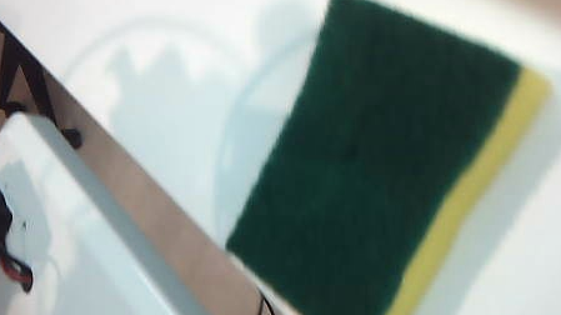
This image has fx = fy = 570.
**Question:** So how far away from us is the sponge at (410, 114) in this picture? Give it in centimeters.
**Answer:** 17.2 centimeters

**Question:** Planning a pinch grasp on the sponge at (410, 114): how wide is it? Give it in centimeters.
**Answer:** 6.9 centimeters

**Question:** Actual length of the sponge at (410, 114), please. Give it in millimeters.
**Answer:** 100 millimeters

